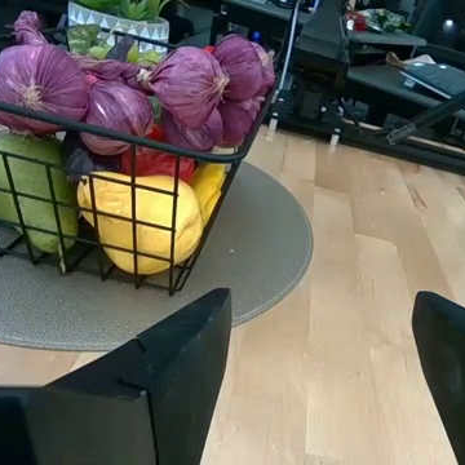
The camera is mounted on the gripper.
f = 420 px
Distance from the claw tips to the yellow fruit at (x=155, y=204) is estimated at 21.0 centimetres.
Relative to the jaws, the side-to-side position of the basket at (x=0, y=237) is 23.6 centimetres to the left.
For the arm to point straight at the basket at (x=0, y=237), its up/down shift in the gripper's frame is 5.6 centimetres down.
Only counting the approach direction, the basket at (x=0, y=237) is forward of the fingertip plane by 20.9 centimetres.
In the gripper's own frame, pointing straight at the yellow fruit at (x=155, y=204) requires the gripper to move down.
